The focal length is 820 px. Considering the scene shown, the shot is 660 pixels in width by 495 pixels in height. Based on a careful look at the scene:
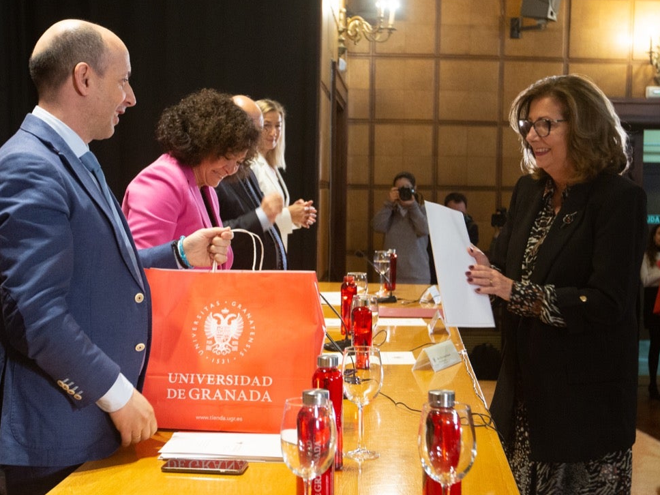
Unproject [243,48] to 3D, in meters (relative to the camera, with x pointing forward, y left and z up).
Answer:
(4.47, 0.48, 1.09)

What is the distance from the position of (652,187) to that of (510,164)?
3188mm

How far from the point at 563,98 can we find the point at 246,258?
1.50 meters

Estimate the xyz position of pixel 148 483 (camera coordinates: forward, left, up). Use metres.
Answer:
(1.35, 0.30, -0.39)

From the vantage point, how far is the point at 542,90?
81.2 inches

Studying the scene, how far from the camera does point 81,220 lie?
4.82 feet

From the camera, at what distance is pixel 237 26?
4455 millimetres

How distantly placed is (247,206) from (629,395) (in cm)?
177

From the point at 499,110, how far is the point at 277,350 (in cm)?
630

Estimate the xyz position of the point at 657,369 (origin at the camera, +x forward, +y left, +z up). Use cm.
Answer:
(696, -277, -103)

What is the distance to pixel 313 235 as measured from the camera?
4.84 meters

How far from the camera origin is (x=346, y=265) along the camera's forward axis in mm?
7441

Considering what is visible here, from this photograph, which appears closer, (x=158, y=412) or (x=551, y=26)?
(x=158, y=412)

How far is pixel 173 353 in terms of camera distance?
62.4 inches

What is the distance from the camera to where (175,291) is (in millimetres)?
1584

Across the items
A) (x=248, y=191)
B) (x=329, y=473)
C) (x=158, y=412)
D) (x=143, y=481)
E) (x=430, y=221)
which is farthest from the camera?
(x=248, y=191)

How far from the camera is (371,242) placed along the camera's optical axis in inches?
293

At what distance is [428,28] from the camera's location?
24.4 ft

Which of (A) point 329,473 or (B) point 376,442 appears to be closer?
(A) point 329,473

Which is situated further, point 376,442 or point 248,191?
point 248,191

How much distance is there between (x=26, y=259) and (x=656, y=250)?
6095mm

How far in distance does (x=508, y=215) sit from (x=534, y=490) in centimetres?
75

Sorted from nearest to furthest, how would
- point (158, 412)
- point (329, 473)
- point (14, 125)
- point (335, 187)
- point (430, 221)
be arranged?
point (329, 473) → point (158, 412) → point (430, 221) → point (14, 125) → point (335, 187)
